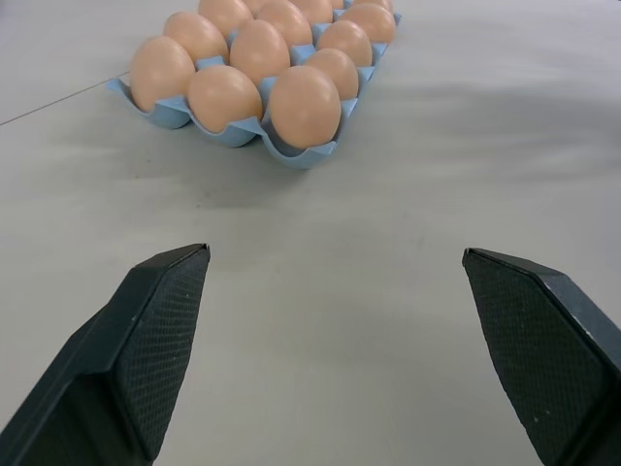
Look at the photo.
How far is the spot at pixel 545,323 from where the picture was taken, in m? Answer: Estimated at 0.068 m.
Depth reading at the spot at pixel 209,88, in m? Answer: It's 0.216 m away.
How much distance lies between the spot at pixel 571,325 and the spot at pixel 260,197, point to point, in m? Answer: Approximately 0.165 m.
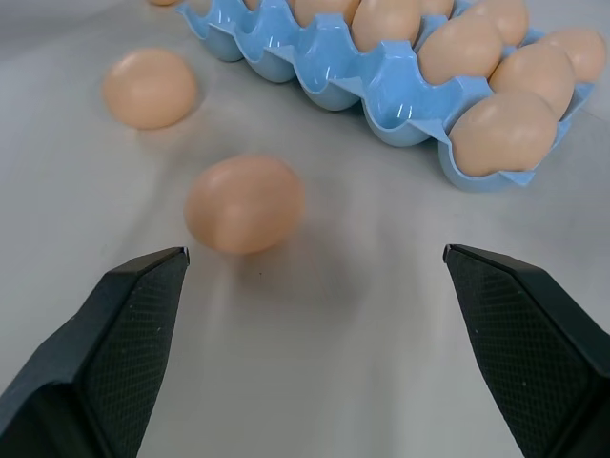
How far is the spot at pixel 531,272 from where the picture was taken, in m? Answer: Estimated at 0.074 m.
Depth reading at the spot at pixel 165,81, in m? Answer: It's 0.195 m away.
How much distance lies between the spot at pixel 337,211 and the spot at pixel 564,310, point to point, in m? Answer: Approximately 0.125 m.
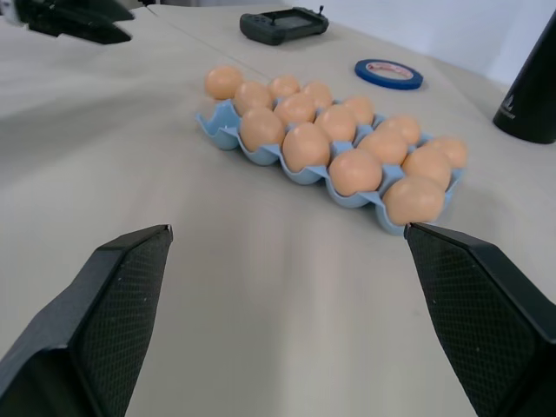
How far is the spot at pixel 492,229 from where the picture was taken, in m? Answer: Estimated at 0.301 m.
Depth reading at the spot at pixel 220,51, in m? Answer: It's 0.576 m away.
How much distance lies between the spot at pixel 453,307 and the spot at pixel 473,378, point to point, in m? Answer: Approximately 0.015 m.
